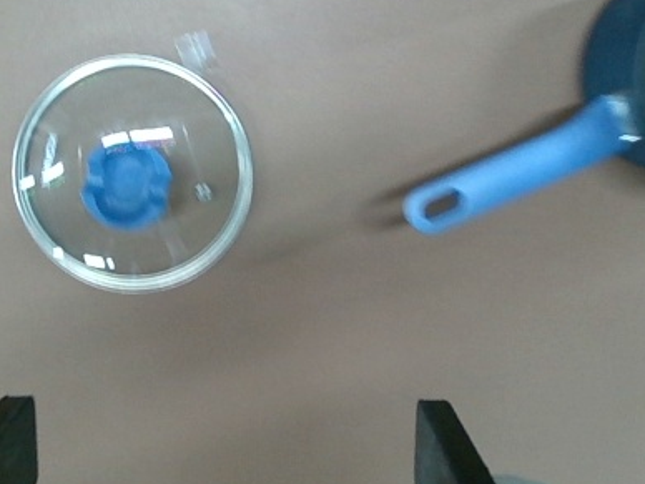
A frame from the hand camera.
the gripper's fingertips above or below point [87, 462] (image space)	Above.
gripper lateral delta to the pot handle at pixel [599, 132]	Right by 223 mm.
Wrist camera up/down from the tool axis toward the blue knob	Up.
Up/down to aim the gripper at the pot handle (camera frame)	Up.
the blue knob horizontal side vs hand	Left.
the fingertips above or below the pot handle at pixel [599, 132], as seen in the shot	Below.
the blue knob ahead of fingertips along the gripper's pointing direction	264 mm.
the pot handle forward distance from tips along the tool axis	257 mm.
